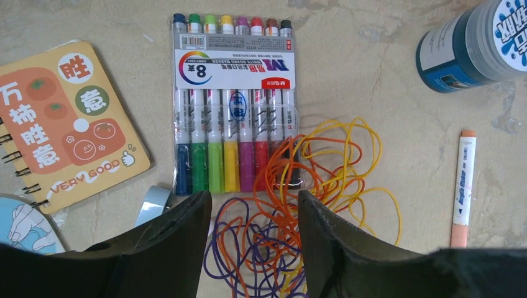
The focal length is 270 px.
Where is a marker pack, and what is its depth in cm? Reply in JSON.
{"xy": [233, 51], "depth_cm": 20.7}
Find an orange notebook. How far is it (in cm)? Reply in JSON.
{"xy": [70, 141], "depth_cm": 18.8}
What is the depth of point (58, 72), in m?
0.187
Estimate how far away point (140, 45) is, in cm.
20.6
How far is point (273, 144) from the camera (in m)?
0.216
